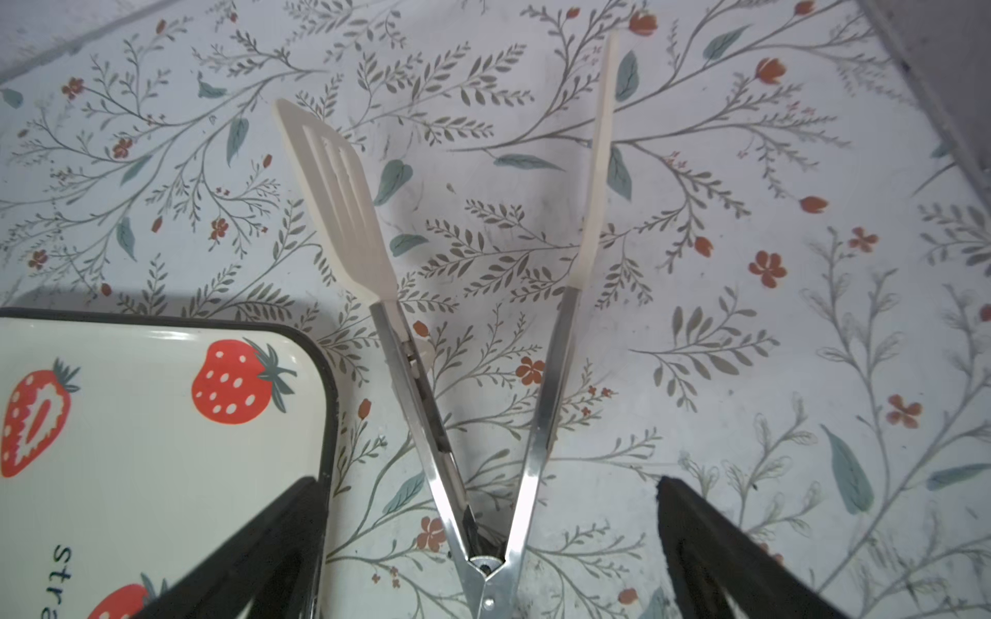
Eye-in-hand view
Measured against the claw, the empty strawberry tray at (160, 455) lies left.
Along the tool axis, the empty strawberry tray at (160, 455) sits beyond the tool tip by 7.9 centimeters.
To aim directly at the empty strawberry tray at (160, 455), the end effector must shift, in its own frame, down.
